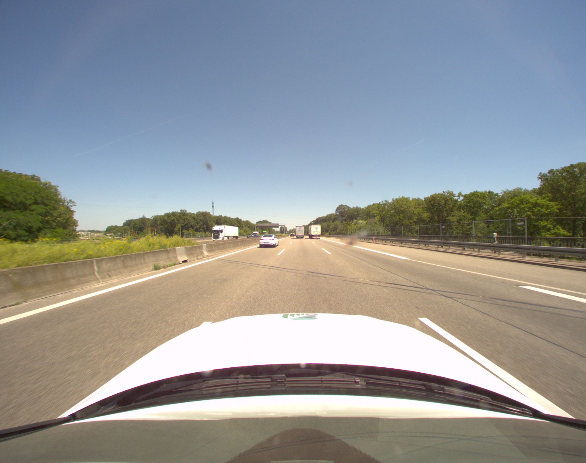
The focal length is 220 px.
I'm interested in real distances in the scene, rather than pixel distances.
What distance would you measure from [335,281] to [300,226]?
60404 millimetres

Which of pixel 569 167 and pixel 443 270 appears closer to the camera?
pixel 443 270

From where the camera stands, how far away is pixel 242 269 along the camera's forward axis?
10.0 metres

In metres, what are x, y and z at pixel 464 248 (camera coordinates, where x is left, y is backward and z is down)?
(-12.16, -15.89, 1.29)

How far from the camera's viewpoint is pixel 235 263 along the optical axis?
488 inches

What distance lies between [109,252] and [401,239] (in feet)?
86.1

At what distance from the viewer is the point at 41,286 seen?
573cm

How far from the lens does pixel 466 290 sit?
5679 millimetres

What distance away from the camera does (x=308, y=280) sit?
291 inches

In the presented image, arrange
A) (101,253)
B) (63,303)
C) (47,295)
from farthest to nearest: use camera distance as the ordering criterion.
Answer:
(101,253) > (47,295) > (63,303)

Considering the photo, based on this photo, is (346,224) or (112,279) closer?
(112,279)

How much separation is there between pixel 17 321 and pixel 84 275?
294 centimetres

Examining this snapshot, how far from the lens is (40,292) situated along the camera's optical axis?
5675 millimetres

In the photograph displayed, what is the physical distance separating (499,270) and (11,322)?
14006mm

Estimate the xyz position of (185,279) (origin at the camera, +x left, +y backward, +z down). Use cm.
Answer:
(406, -798, 176)

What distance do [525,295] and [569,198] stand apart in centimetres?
8078

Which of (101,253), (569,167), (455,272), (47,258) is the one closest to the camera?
(47,258)

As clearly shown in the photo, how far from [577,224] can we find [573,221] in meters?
1.29

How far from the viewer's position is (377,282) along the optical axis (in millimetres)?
6784

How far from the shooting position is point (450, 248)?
1854 centimetres

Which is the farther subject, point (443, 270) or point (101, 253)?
point (443, 270)

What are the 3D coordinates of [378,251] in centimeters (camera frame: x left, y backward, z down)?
(-689, -1862, 175)

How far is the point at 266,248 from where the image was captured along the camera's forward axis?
24.6 meters
